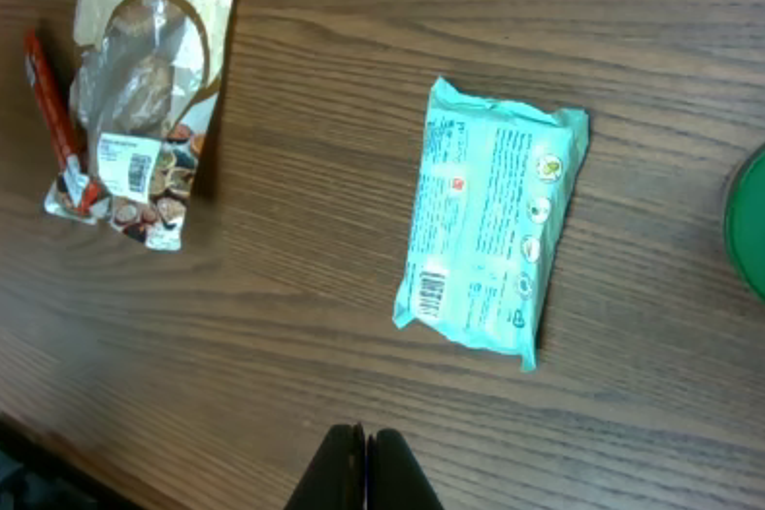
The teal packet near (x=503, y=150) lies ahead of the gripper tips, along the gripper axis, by 20.7 centimetres.
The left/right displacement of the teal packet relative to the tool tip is 5.9 centimetres to the right.
